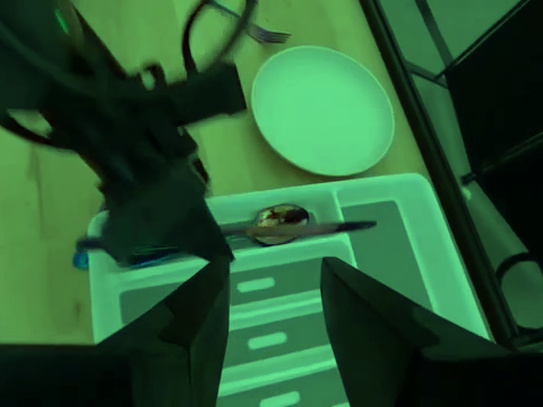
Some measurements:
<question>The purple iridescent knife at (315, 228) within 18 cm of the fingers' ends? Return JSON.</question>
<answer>{"result": false}</answer>
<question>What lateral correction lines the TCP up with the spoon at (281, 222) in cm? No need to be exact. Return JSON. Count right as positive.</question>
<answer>{"right_cm": 3}</answer>
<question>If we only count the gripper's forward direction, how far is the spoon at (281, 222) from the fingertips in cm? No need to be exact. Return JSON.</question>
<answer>{"result_cm": 29}</answer>
